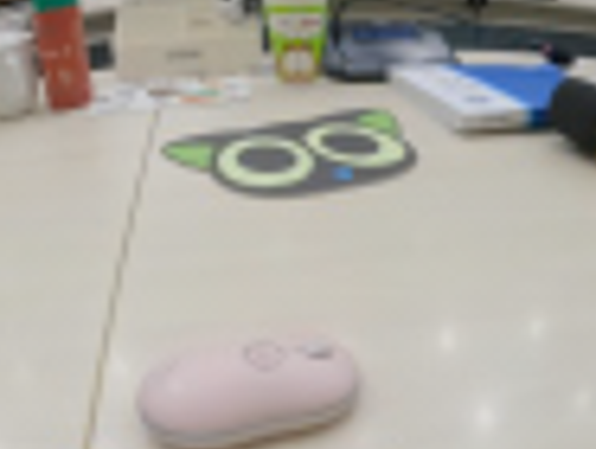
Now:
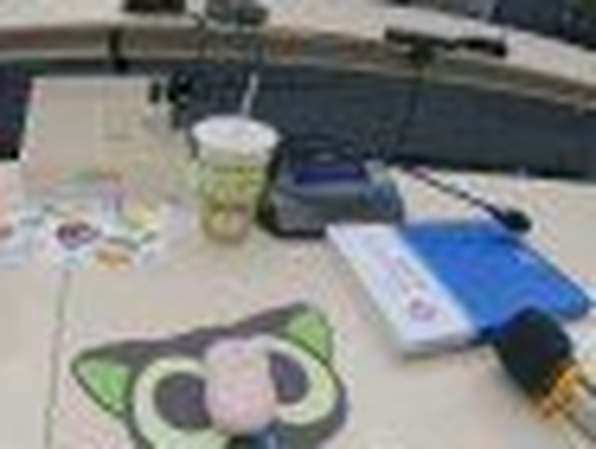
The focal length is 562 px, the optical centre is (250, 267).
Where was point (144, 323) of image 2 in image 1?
[228, 123]
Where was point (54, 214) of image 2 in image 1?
[145, 86]
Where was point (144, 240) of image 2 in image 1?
[226, 88]
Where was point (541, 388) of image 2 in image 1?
out of view
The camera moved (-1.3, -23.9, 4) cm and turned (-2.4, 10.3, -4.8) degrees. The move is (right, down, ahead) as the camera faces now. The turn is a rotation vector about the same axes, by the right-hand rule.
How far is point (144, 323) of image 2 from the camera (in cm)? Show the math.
In image 1: (228, 123)
Lens distortion: small
Without the rotation = (228, 123) rotated by (2.4, -10.3, 4.8) degrees = (138, 88)
Shift in y = 88 − 323 = -235 px
Pixels from centre = 88 − 267 = -179 px
Depth = (focal length × move down − pixels from centre × move ahead) ÷ shift = (562 × (-23.9) − (-179) × 4) ÷ (-235) = (-13431.8 − (-716)) ÷ (-235) = -12715.8 ÷ (-235) = 54.1 cm
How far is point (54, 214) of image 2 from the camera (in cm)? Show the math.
In image 1: (145, 86)
Lens distortion: too large to triangulate
Estimated depth ≈ 67.8 cm
